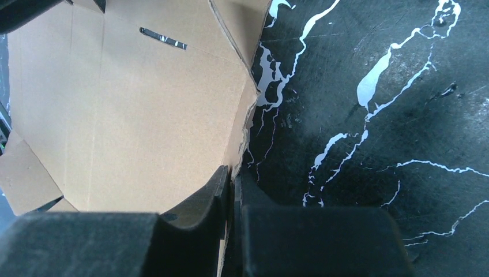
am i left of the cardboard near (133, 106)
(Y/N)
N
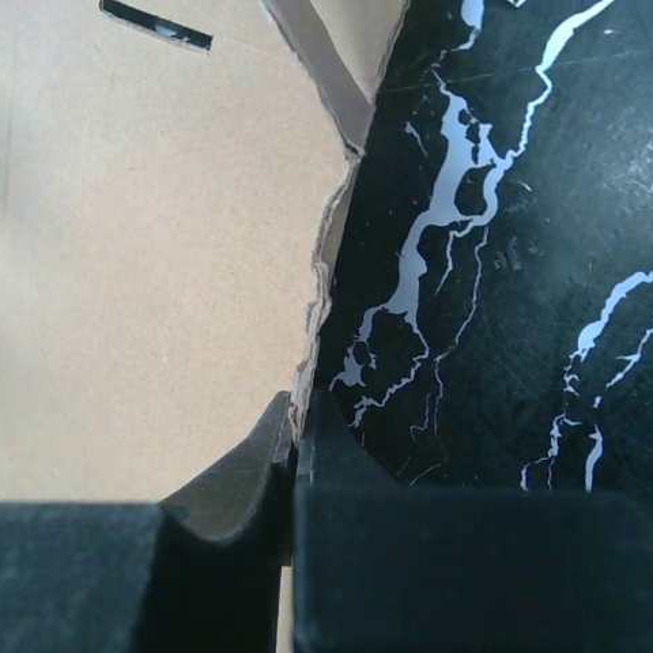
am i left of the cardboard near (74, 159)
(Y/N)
N
